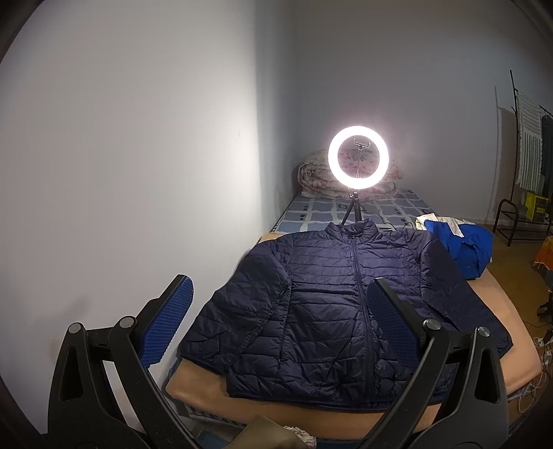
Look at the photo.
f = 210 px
What depth would a depth sensor at the camera report for pixel <391, 103>?
A) 1152.0 centimetres B) 145.8 centimetres C) 290.4 centimetres D) 578.4 centimetres
B
Is pixel <334, 392> further away from the camera than pixel <385, 62>?
A) No B) Yes
A
Camera-wise, pixel <155, 260> or pixel <407, 94>, which is closer?
A) pixel <155, 260> B) pixel <407, 94>
A
Pick the farther one: pixel <220, 174> or pixel <250, 317>.
A) pixel <250, 317> B) pixel <220, 174>
B
